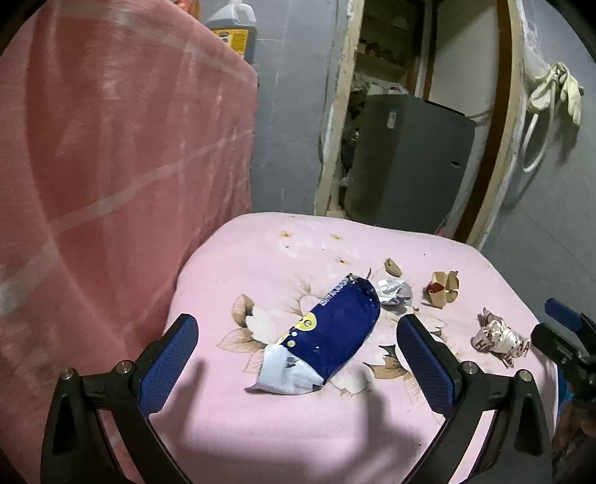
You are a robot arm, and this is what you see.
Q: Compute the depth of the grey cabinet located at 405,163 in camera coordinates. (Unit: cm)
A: Roughly 99.9 cm.
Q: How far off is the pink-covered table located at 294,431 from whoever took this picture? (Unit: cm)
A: Looks like 10.1 cm.
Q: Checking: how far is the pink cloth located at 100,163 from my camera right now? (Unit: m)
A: Maybe 0.085 m.
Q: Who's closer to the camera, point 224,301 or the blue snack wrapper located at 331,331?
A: The blue snack wrapper located at 331,331 is nearer the lens.
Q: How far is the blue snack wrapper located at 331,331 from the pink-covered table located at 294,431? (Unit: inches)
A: About 2.7 in apart.
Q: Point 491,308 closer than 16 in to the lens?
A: yes
